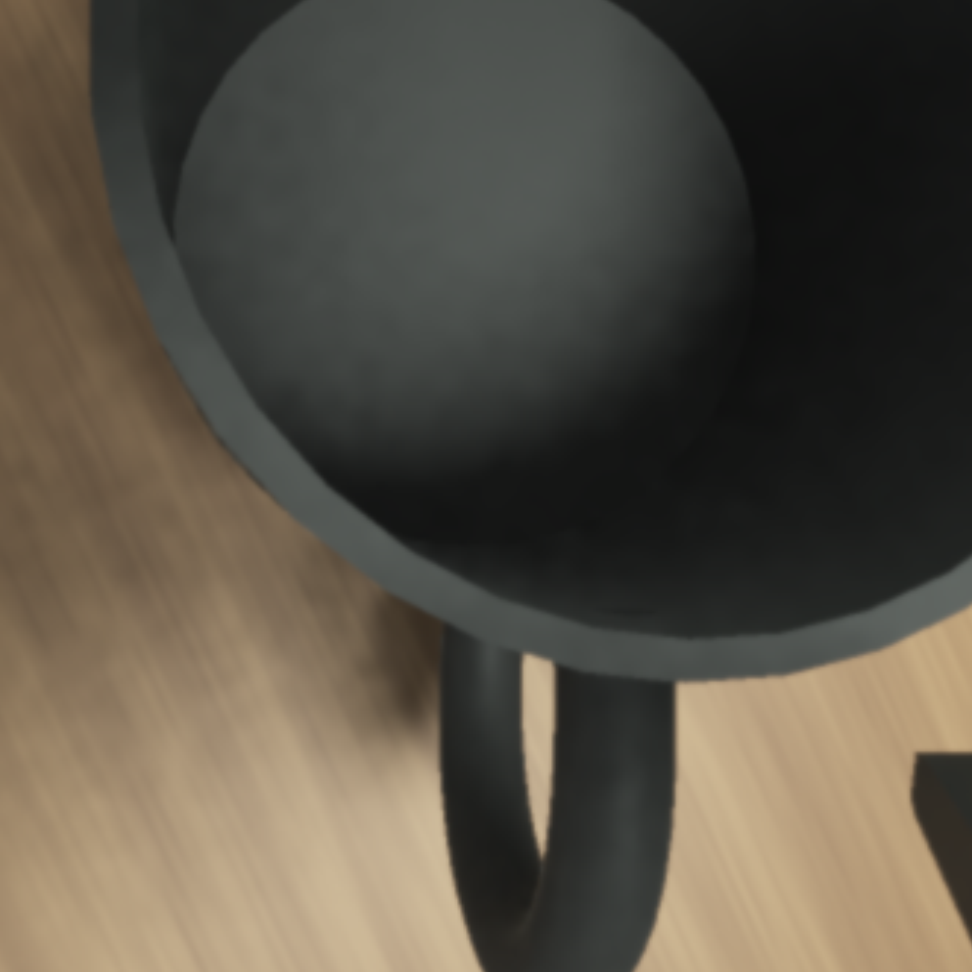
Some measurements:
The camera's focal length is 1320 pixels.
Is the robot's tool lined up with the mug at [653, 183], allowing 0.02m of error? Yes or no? no
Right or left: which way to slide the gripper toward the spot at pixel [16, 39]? left
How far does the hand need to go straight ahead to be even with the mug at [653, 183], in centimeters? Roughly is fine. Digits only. 11
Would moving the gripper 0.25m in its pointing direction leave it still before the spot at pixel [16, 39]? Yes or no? no
